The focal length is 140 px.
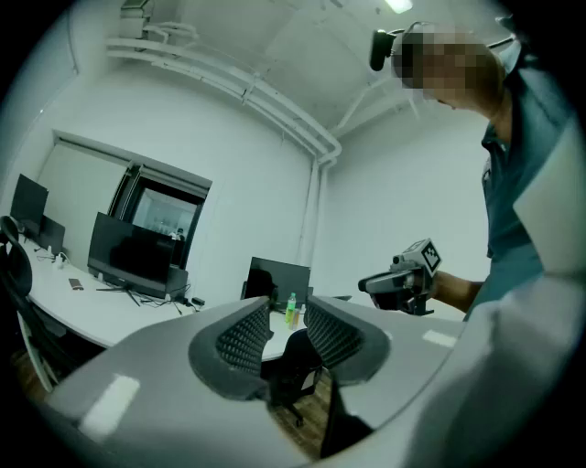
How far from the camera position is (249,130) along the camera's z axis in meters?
1.423

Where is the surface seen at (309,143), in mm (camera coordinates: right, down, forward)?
(268, -1305, 1810)

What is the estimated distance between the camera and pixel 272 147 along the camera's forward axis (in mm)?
1594

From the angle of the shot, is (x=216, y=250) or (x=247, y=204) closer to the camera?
(x=216, y=250)

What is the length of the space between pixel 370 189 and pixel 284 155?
1163 millimetres

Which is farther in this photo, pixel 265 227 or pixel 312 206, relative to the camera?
pixel 312 206

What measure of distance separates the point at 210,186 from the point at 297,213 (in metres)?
1.017

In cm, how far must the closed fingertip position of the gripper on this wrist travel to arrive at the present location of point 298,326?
103.9

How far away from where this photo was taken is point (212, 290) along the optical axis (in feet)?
3.337

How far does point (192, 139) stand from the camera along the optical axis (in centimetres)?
102.1

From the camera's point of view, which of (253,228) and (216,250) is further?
(253,228)

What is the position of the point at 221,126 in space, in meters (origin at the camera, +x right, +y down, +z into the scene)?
(-0.779, -1.168, 1.208)

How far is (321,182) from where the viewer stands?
6.463 ft

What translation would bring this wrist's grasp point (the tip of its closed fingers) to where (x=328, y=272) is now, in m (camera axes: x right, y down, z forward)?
(0.418, 0.426, 1.431)

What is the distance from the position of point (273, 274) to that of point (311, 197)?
1.122 meters

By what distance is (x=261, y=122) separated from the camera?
154.6 centimetres

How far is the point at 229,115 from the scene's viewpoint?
1276 mm

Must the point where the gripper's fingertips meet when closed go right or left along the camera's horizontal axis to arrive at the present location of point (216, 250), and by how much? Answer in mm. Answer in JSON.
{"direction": "left", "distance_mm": 647}

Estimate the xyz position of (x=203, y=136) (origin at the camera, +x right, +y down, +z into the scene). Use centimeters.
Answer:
(-88.7, -96.5, 109.0)

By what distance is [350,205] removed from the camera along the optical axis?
1582 mm

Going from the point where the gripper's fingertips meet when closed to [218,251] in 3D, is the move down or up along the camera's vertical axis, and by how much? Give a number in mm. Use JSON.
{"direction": "down", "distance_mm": 119}

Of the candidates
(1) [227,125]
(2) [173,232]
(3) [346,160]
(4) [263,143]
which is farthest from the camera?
(3) [346,160]

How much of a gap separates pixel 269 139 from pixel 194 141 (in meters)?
0.917

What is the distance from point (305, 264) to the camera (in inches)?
61.39

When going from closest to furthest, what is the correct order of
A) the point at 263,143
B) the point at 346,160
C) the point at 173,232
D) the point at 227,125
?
the point at 173,232 → the point at 227,125 → the point at 263,143 → the point at 346,160

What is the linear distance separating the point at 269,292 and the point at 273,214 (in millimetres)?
807

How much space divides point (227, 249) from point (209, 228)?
0.791 feet
